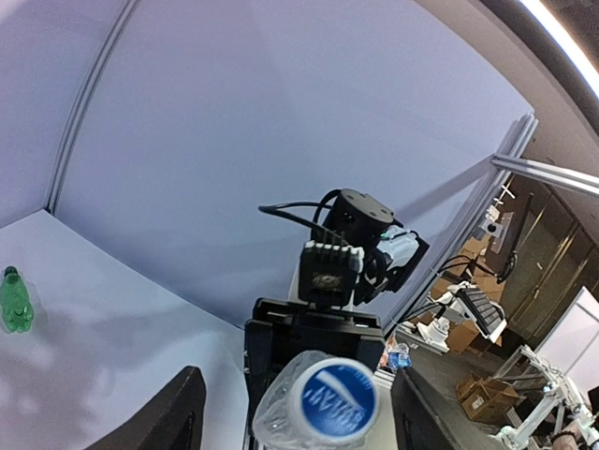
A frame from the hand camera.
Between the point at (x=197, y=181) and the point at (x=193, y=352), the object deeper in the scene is the point at (x=197, y=181).
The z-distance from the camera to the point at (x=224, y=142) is 0.71 m.
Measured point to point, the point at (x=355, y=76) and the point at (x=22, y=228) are 0.88 m apart.
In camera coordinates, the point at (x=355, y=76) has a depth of 0.68 m.
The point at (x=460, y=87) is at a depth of 0.68 m.
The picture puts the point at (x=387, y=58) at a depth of 0.66 m.
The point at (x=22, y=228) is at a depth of 0.58 m.
